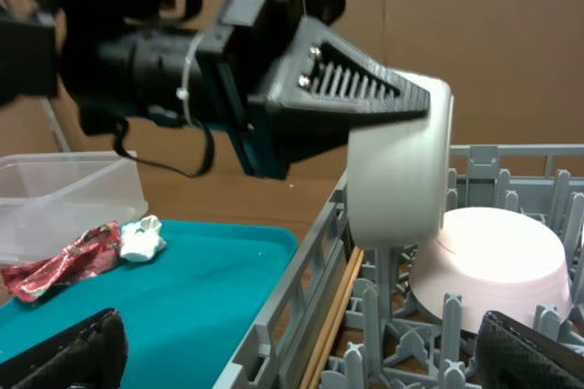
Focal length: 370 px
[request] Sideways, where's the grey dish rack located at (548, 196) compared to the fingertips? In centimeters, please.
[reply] Approximately 28.2 centimeters right.
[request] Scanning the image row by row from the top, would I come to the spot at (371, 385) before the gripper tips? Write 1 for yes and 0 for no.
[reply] 0.
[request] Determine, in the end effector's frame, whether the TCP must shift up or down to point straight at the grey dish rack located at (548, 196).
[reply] It's down.
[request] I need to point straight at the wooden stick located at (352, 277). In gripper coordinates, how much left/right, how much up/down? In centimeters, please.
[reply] Shift 5.0 centimeters right and 15.2 centimeters down.
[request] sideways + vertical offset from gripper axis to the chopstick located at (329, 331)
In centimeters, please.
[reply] It's 2.3 centimeters right and 15.3 centimeters down.
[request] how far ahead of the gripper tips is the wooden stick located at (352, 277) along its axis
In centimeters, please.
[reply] Around 22.3 centimeters forward.
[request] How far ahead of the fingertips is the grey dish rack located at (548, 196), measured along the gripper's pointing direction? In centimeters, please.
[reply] 30.9 centimeters along the approach axis.
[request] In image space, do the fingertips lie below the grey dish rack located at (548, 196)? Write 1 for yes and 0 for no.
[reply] 1.
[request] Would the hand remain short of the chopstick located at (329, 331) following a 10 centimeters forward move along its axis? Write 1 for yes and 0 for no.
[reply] 1
